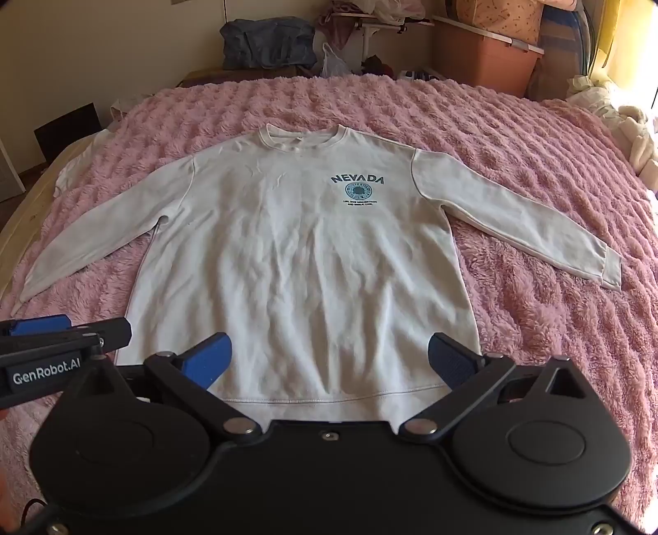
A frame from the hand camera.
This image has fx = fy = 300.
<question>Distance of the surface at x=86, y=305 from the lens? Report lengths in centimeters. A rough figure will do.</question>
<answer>37 centimeters</answer>
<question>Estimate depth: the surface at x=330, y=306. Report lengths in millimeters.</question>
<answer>386 millimeters</answer>
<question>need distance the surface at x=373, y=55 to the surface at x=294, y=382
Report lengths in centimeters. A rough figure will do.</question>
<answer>178 centimeters</answer>
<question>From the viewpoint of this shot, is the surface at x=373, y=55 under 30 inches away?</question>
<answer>No</answer>
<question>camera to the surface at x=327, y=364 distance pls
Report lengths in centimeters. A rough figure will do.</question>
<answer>34 centimeters</answer>
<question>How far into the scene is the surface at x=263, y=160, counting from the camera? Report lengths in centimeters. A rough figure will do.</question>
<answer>58 centimeters</answer>
